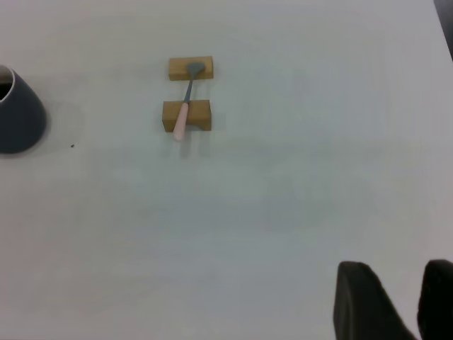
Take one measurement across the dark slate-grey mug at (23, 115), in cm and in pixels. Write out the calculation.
True size ~ 9.2 cm
Endpoints: (23, 80), (23, 151)
Size in pixels = 151 - 80 = 71 px
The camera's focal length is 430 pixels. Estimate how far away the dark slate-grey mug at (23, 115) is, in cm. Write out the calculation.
Depth = focal length * true size / size in pixels = 430 * 9.2 / 71 = 55.7 cm
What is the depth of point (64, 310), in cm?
46.1
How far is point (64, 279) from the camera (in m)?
0.48
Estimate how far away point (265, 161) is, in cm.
54.2
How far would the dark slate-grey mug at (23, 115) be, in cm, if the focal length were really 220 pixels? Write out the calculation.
Depth = focal length * true size / size in pixels = 220 * 9.2 / 71 = 28.5 cm
